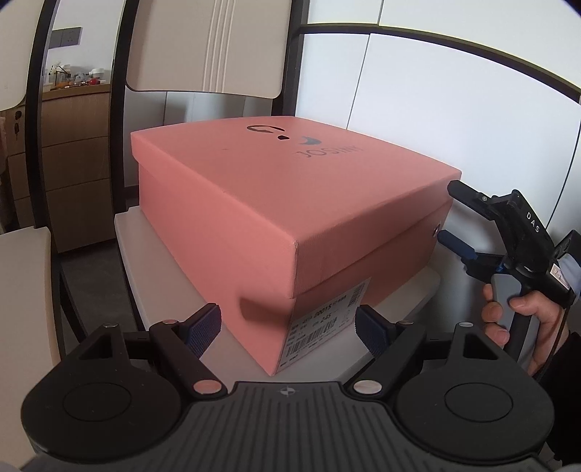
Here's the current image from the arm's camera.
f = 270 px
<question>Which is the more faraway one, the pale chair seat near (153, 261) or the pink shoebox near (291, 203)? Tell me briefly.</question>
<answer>It would be the pale chair seat.</answer>
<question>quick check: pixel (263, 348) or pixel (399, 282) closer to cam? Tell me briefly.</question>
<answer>Pixel (263, 348), I think.</answer>
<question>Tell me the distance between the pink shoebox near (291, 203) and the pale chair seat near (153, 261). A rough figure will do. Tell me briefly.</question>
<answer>My estimate is 20 cm.</answer>
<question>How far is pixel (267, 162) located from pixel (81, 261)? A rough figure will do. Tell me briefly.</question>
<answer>It comes to 89 cm.</answer>
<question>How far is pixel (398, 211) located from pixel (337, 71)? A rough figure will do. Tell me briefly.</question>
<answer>Around 35 cm, point to point.</answer>
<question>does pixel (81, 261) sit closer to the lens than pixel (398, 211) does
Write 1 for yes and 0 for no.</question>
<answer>0</answer>
